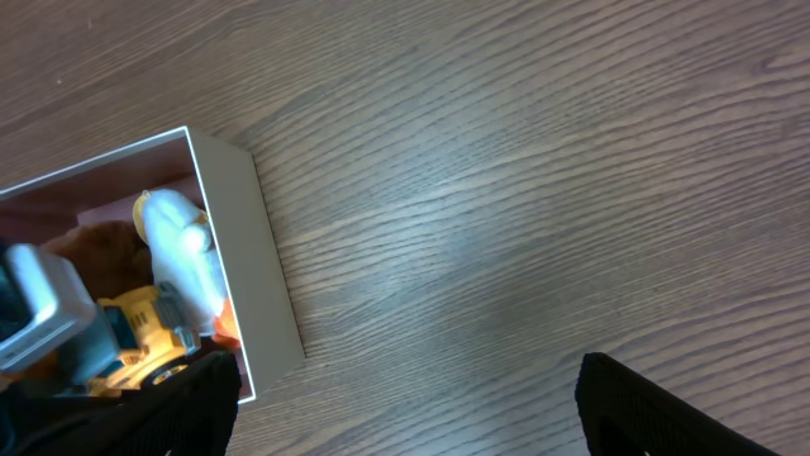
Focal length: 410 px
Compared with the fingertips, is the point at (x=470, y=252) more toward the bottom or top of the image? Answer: top
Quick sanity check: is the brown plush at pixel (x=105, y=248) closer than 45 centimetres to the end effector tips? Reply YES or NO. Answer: YES
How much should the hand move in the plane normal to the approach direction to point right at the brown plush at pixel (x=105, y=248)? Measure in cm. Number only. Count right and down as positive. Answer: (-23.4, 7.8)
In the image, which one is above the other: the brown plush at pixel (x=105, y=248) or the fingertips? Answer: the brown plush at pixel (x=105, y=248)
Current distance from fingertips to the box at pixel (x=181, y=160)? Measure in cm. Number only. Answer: 31.3
